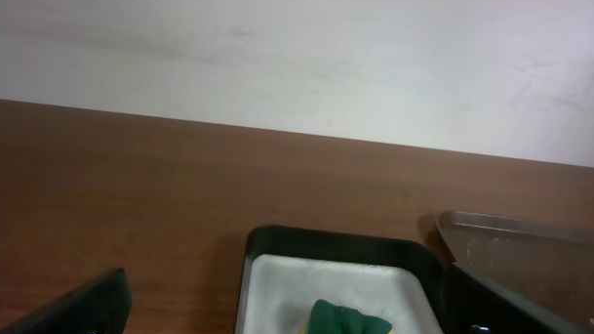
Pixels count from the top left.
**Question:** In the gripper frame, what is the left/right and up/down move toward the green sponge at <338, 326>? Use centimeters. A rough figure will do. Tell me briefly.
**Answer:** Move the gripper 4 cm right and 14 cm down.

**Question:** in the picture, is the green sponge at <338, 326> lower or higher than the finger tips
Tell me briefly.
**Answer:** The green sponge at <338, 326> is lower in the picture.

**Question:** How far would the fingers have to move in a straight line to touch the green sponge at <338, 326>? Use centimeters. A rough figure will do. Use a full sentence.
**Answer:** The straight-line distance between the gripper tips and the green sponge at <338, 326> is 17 cm.

